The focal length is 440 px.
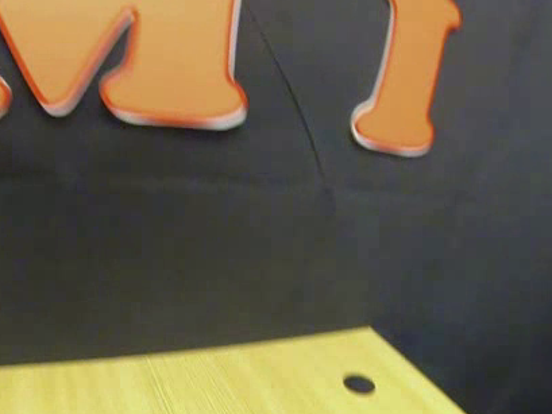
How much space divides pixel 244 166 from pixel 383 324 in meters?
0.437

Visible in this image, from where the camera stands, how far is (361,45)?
0.468 metres

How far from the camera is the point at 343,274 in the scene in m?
0.636

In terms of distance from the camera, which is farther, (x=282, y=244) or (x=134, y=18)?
(x=282, y=244)

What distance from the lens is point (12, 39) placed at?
0.325 metres

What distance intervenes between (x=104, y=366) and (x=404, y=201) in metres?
0.522

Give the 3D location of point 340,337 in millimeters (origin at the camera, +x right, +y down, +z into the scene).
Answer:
(122, 249, 722)

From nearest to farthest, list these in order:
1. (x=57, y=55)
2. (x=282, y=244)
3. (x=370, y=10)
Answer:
(x=57, y=55) → (x=370, y=10) → (x=282, y=244)

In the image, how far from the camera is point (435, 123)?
0.557 metres

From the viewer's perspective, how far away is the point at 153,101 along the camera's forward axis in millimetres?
413

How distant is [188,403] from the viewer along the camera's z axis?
520mm

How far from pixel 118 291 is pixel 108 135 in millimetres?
233

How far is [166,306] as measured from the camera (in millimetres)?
552

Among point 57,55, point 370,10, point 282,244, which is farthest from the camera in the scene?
point 282,244

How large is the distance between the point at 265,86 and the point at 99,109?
0.174 metres

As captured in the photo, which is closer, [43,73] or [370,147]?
[43,73]

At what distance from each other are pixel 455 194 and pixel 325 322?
1.026ft

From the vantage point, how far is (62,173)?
1.348 ft

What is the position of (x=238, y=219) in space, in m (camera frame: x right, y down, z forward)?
(-0.045, 0.017, 0.521)

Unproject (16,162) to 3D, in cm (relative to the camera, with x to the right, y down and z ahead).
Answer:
(-25.6, -6.4, 38.3)

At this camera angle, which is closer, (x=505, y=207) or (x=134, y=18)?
(x=134, y=18)

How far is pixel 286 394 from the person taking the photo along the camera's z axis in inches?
22.28

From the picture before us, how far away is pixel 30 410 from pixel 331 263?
48.3cm
